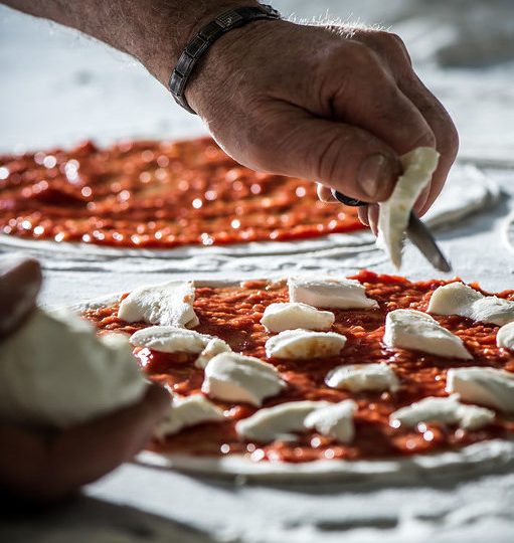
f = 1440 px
how far the white cheese chunk at pixel x=404, y=200 from the knife at pixel x=412, y=234
(a) 3.0 centimeters
(b) 7.5 centimeters
(c) 11.9 centimeters
(d) 4.7 centimeters
(a)
how far the point at x=5, y=416 from the point at x=269, y=16
(a) 26.0 centimeters
(b) 39.5 centimeters
(c) 59.9 centimeters
(a)
how far the point at x=301, y=263 from the point at x=244, y=429
(a) 50.5 centimeters
(b) 25.3 centimeters
(c) 71.3 centimeters
(d) 35.8 centimeters
(b)
At what distance from the camera does the point at x=5, y=416 appear?
(a) 32.2 centimeters
(b) 50.5 centimeters
(b)
Farther one, the point at x=244, y=429 or the point at x=301, y=263?
(a) the point at x=301, y=263
(b) the point at x=244, y=429
(a)
i need the depth for the white cheese chunk at pixel x=404, y=200
(a) 29.8 centimeters
(b) 250.8 centimeters
(c) 60.6 centimeters
(d) 123.3 centimeters
(c)
What's the camera's distance to the knife at pixel x=412, y=234?
(a) 31.3 centimeters
(b) 63.2 centimeters
(c) 44.5 centimeters
(b)
